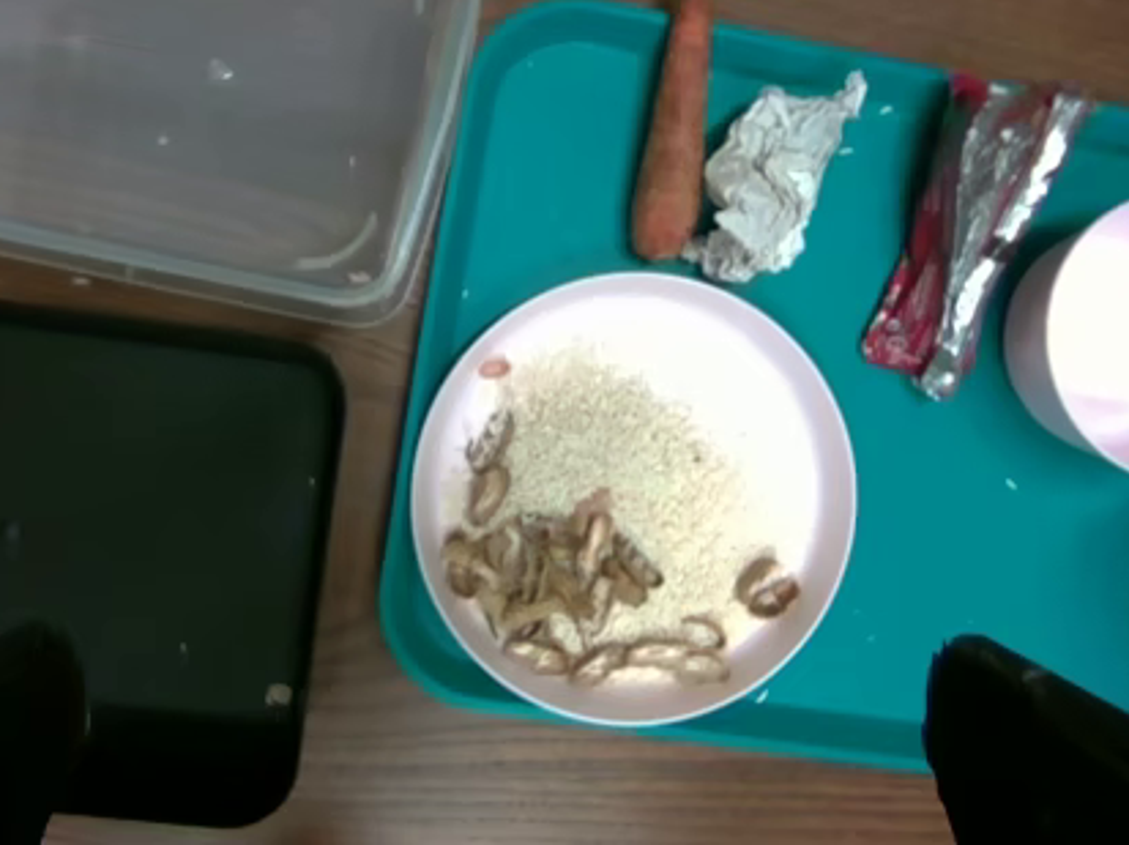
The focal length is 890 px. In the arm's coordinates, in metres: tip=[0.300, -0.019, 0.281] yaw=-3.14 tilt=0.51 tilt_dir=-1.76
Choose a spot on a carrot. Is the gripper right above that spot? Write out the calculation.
Carrot: at (665, 198)
Where the gripper would land: (433, 468)
Gap right in the picture ≈ 0.092 m
Gap up in the picture ≈ 0.112 m
Picture right, in the arm's axes = (cos(yaw), sin(yaw)) = (cos(-3.14), sin(-3.14)) = (-1.000, -0.002)
Picture up, in the arm's axes = (-sin(yaw), cos(yaw)) = (0.002, -1.000)
Move = gap right * picture right + gap up * picture up = 0.092 * (-1.000, -0.002) + 0.112 * (0.002, -1.000) = (-0.092, -0.112) m
New position = tip + move = (0.300, -0.019) + (-0.092, -0.112) = (0.208, -0.131) m
Distance to move = sqrt((-0.092)^2 + (-0.112)^2) = 0.145 m
Lined up (within 0.02 m)? 0.145 >= 0.02, so no
